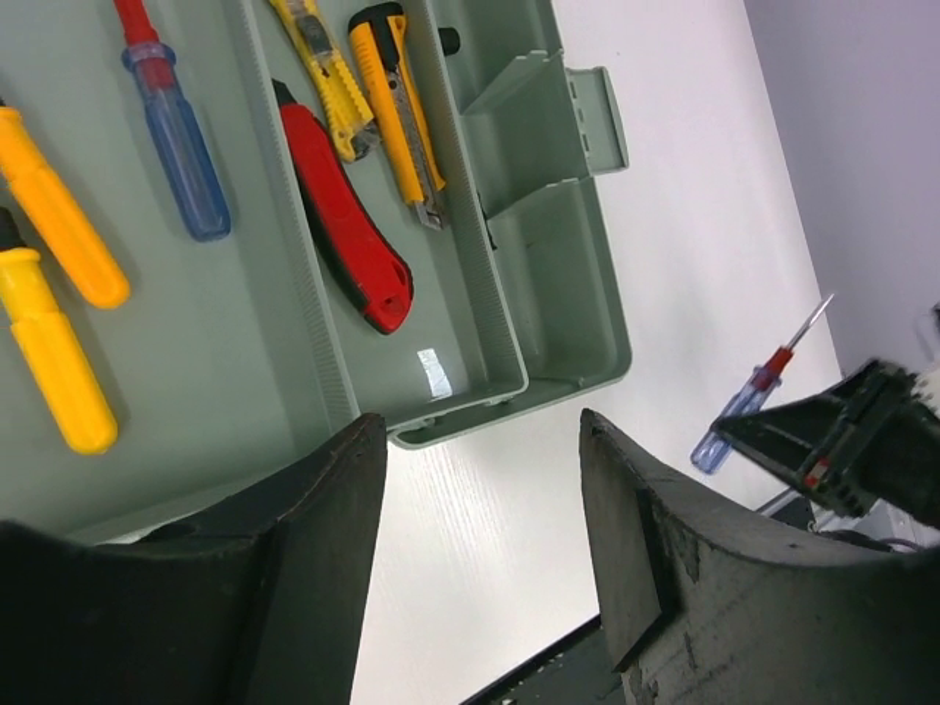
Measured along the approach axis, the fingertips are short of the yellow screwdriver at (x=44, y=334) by 6.0 cm.
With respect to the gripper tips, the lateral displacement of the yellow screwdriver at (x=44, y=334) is 16.4 cm left.
